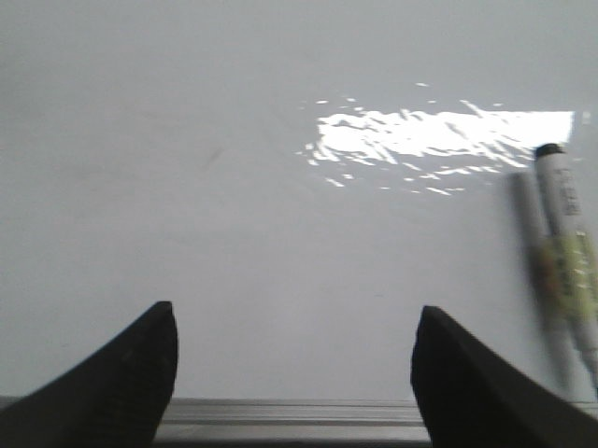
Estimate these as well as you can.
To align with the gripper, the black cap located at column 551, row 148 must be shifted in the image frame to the left.
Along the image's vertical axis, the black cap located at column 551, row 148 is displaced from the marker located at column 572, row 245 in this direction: up.
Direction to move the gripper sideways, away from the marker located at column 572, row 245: left.
